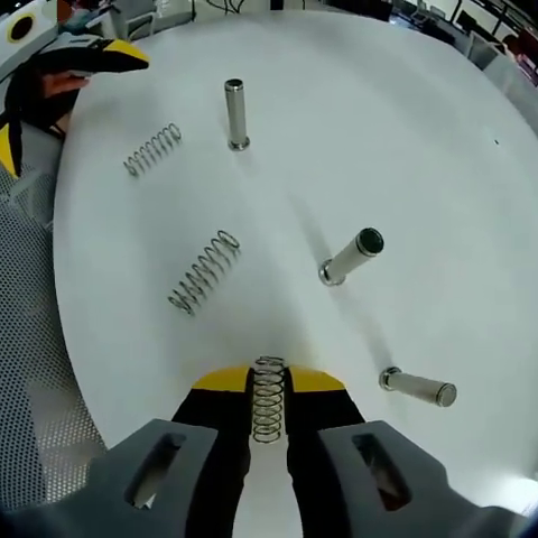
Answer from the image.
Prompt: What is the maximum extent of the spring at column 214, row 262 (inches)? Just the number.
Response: 2.1

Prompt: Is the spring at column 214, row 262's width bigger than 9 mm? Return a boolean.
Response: True

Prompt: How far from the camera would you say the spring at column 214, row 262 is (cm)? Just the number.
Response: 14.3

